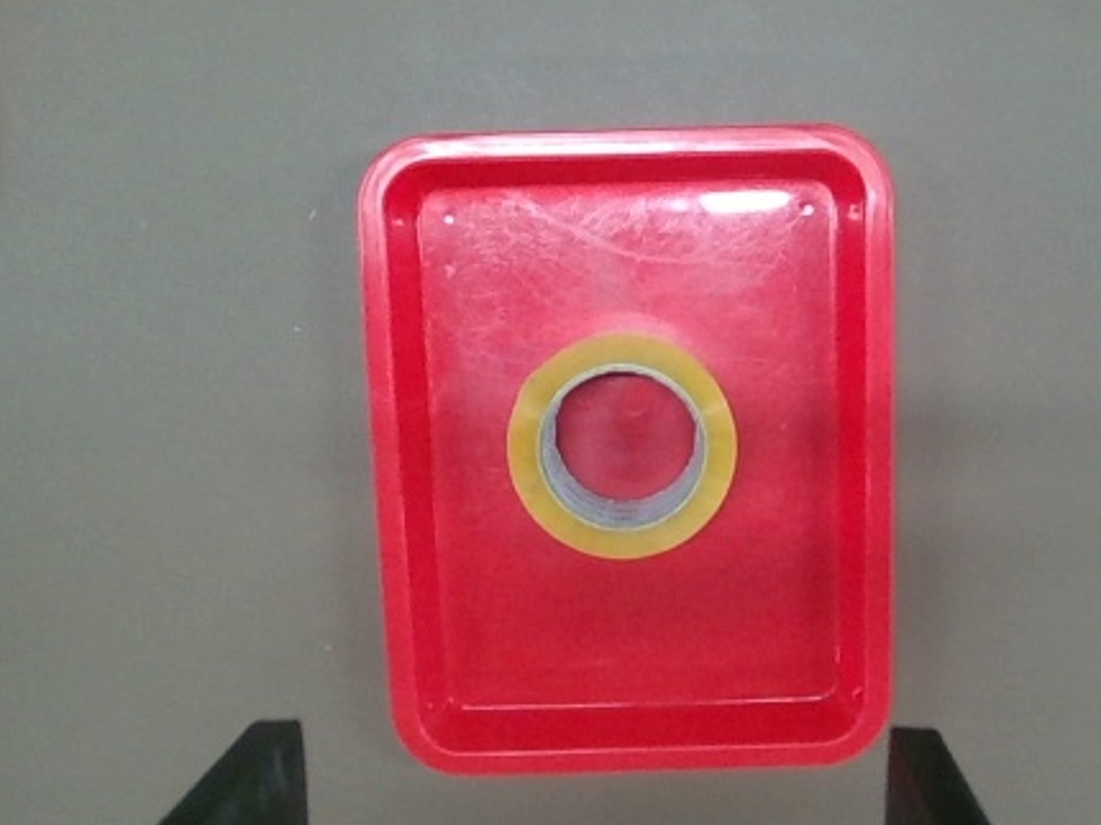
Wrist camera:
To grasp the tape located at (600, 526), what opening width is needed? -> roughly 11.1 centimeters
Estimate the plain red tray located at (731, 247)'s real width, not how big it looks in the image. -> roughly 26.2 centimeters
From the plain red tray located at (731, 247), how far is the tape located at (600, 526)? -> roughly 15.9 centimeters
